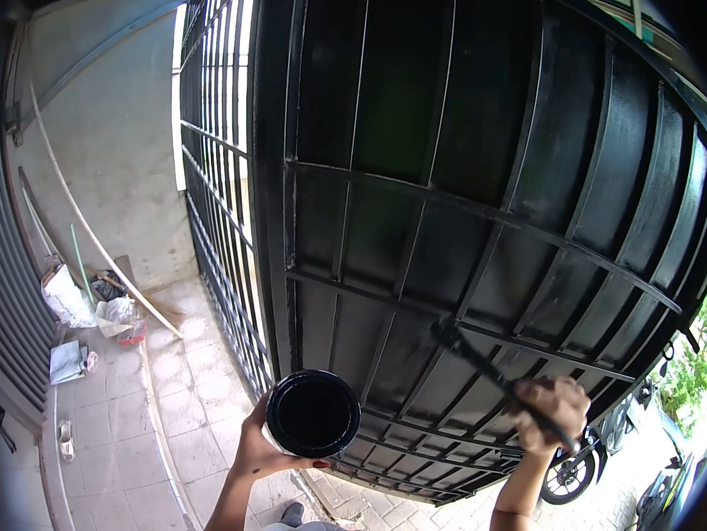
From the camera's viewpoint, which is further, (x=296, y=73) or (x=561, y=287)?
(x=561, y=287)

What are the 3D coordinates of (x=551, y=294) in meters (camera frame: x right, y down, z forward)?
(0.336, 0.045, 0.369)

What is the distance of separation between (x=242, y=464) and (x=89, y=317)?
200.1 cm

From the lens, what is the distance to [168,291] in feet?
6.465

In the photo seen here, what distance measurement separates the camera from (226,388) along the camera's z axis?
1.370 m

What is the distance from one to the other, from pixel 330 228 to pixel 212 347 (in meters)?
1.566

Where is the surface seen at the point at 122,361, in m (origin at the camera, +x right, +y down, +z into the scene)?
(-1.403, 0.581, 1.134)

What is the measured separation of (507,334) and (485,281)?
0.387 feet

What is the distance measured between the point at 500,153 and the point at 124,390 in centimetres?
182.2

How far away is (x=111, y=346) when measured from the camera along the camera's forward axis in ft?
3.872

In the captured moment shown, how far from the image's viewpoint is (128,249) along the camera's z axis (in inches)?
64.86

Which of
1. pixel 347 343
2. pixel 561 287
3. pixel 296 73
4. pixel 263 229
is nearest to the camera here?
pixel 296 73

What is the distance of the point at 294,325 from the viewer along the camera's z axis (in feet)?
1.997

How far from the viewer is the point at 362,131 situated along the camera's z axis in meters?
0.340

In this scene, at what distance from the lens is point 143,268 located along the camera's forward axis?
1797 mm

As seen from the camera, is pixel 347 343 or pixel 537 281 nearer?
pixel 537 281

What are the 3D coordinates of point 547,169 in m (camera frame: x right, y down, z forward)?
(0.263, -0.130, 0.281)

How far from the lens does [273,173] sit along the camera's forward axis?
397 millimetres

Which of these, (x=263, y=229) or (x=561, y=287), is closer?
(x=561, y=287)

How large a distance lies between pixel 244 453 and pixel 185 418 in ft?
4.348

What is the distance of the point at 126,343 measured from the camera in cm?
122.8

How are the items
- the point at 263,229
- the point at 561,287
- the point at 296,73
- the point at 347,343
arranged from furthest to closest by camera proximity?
the point at 347,343, the point at 263,229, the point at 561,287, the point at 296,73

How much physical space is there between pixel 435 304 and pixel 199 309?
1962 mm
